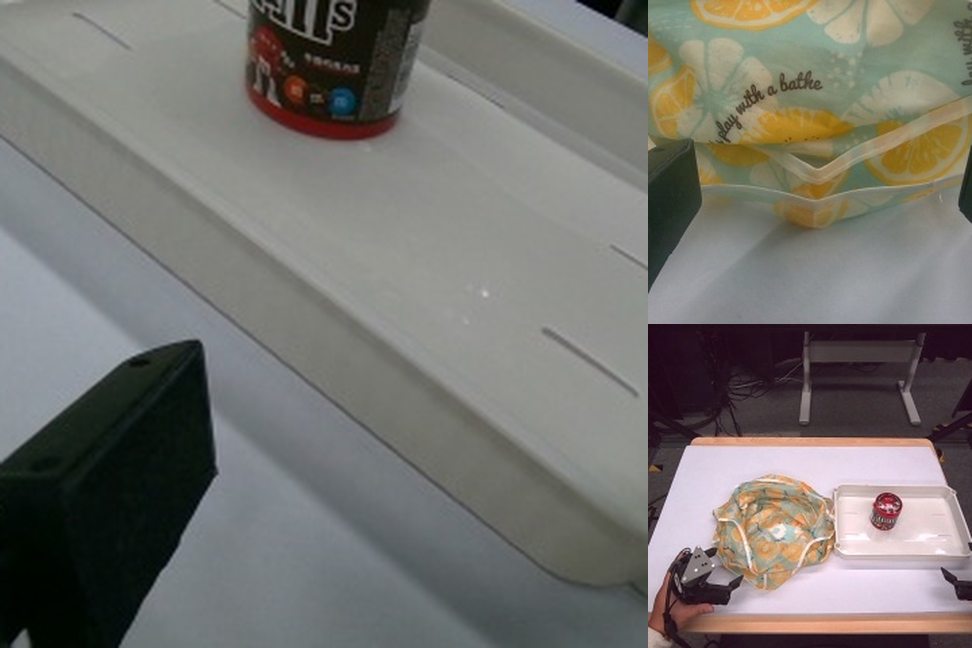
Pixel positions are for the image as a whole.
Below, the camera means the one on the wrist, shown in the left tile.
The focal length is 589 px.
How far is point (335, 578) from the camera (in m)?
0.130
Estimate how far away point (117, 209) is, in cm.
16.7
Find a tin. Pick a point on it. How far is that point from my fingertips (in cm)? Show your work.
Where the fingertips would meet: at (453, 358), depth ~ 11.2 cm
Tin: at (335, 63), depth ~ 20.6 cm
Ahead = object depth - fingertip depth = 20.6 - 11.2 = 9.4 cm
Right of the fingertips ~ -3.4 cm
Down from the fingertips ~ -9.8 cm
Total distance = sqrt(ahead**2 + right**2 + down**2) = sqrt(9.4**2 + (-3.4)**2 + (-9.8)**2) = 14.0 cm
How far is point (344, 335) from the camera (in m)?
0.134
